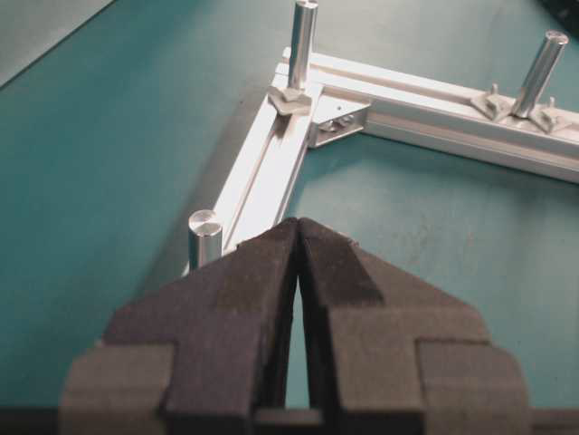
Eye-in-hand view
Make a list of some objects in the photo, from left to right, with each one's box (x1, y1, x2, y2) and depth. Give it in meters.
- silver metal cylinder: [188, 210, 223, 270]; 0.194 m
- metal corner bracket: [214, 0, 579, 254]; 0.341 m
- aluminum extrusion bar: [214, 83, 322, 254]; 0.298 m
- silver metal cylinder: [289, 0, 318, 90]; 0.308 m
- aluminum extrusion bar: [310, 53, 579, 183]; 0.347 m
- silver metal cylinder: [511, 30, 569, 118]; 0.324 m

